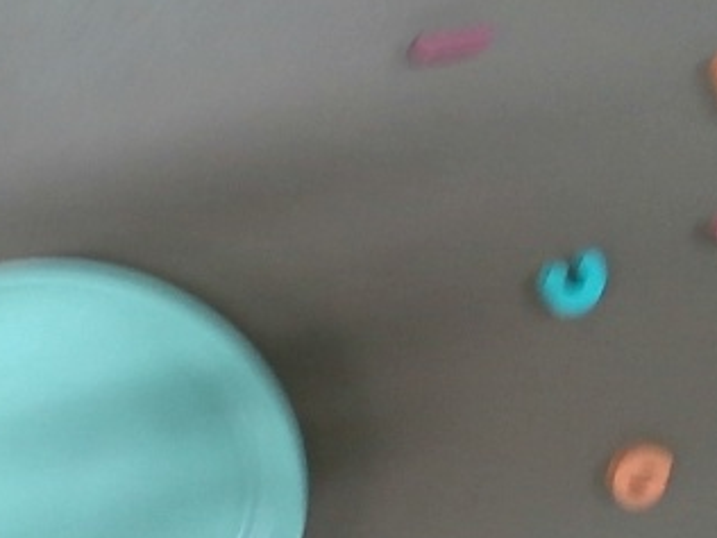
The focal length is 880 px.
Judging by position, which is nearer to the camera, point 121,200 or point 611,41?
point 121,200

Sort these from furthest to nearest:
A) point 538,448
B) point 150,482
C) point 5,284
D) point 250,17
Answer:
point 538,448
point 150,482
point 250,17
point 5,284

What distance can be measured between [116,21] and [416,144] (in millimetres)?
122

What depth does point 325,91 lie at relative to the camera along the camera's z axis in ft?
1.12

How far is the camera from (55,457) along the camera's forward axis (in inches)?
13.47

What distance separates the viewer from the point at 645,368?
0.40 meters

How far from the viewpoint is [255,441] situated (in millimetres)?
349

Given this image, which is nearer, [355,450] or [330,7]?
[330,7]

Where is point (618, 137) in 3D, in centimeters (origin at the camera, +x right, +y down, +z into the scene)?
(10.0, -5.1, 37.0)

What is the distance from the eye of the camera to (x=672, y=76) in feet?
1.21

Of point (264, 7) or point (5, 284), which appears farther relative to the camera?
point (264, 7)

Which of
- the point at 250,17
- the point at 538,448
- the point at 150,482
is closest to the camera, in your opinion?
the point at 250,17

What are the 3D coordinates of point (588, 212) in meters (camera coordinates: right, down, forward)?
(0.091, -0.022, 0.374)

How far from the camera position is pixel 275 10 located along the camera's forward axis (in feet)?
1.09

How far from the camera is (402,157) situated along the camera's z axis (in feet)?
1.16

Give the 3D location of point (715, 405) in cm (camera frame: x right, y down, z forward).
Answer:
(15.5, 6.1, 40.6)

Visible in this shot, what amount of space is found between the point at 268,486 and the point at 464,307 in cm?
10.9

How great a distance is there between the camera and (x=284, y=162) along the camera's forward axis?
34.3 centimetres

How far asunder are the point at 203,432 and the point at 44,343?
73mm

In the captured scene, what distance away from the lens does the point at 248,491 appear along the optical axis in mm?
356

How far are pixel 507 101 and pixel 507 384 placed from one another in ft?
0.38

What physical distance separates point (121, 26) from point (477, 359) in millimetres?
194
